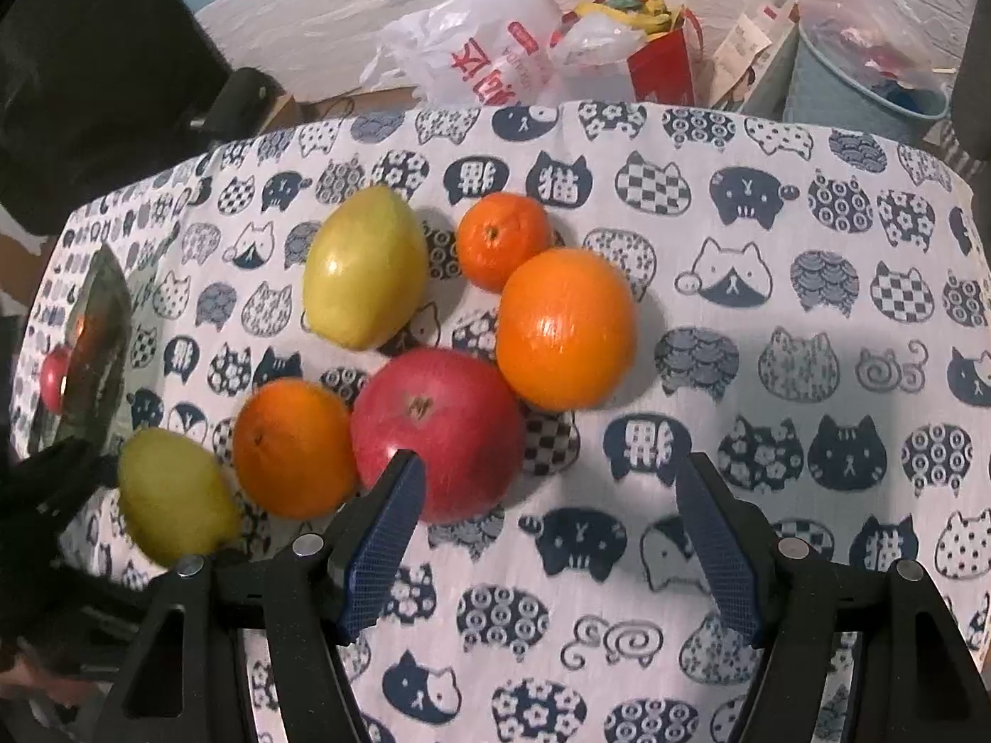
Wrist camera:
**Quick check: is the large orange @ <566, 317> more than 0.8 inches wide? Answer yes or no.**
Yes.

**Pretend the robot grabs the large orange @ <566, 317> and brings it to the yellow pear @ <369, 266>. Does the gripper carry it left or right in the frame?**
Left.

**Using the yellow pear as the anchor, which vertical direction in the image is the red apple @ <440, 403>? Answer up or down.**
Down.

